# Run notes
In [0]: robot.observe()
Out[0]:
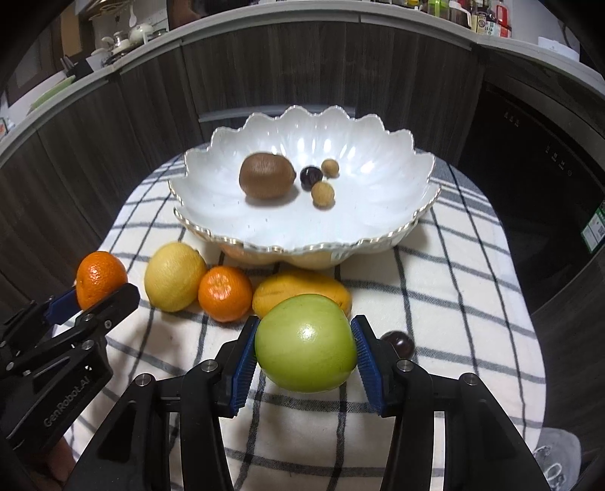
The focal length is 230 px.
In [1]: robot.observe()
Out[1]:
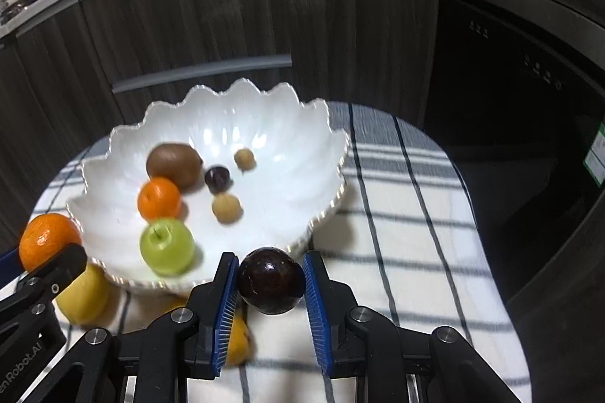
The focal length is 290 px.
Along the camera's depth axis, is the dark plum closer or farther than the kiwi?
closer
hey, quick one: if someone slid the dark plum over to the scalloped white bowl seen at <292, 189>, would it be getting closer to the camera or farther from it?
farther
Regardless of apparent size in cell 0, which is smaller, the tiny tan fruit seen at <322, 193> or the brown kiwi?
the tiny tan fruit
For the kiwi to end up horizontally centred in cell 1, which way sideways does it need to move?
right
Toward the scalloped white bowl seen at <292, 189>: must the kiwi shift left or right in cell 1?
right
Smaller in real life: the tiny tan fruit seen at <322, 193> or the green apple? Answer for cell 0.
the tiny tan fruit
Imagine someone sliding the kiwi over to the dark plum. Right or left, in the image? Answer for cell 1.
right
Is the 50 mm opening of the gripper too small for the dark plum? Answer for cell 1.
no
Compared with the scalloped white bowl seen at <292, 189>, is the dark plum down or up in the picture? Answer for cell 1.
down
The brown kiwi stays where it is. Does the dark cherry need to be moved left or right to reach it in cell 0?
left
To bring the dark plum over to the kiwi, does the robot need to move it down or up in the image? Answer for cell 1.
up
